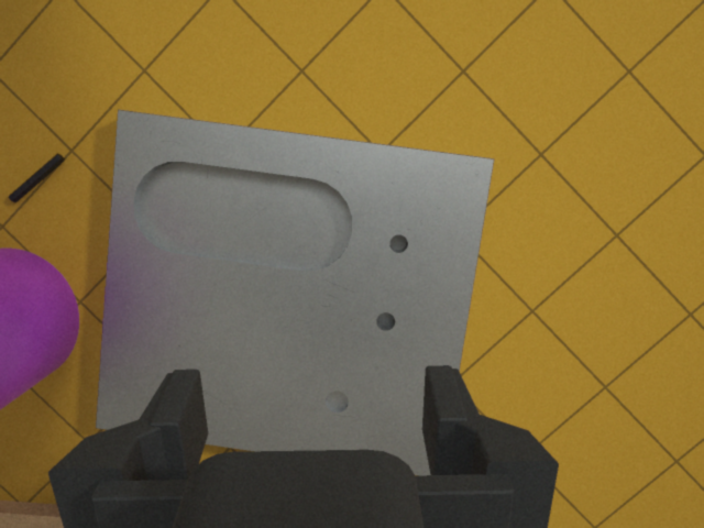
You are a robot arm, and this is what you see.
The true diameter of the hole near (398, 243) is 9 mm.
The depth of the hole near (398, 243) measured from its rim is 13 mm.
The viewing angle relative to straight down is 9 degrees.
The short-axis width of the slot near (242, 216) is 48 mm.
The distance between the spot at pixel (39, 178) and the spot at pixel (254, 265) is 129 mm.
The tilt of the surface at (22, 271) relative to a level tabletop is 87 degrees.
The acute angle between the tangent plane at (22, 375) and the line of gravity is 4 degrees.
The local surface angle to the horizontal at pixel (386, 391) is 0 degrees.
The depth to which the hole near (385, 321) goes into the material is 12 mm.
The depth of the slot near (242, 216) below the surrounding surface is 8 mm.
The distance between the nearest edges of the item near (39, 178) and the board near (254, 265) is 34 mm.
